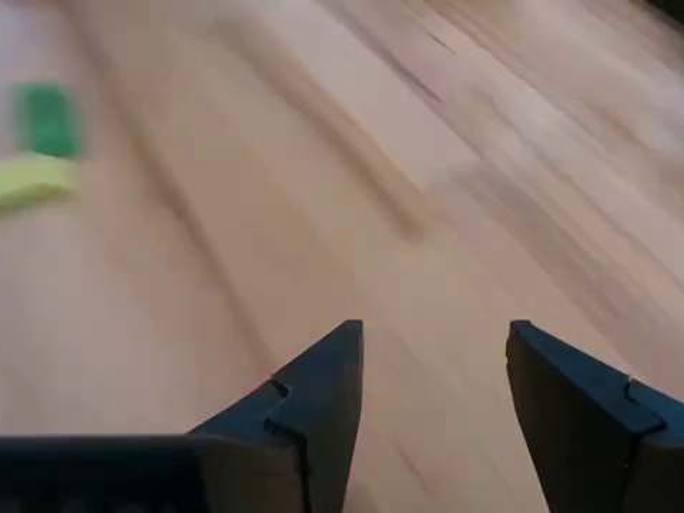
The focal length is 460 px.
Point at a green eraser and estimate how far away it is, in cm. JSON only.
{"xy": [44, 106], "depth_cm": 21.5}
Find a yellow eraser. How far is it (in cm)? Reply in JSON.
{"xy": [9, 184], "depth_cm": 18.5}
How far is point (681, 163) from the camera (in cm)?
25.3
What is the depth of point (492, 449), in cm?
15.1
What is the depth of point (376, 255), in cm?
19.2
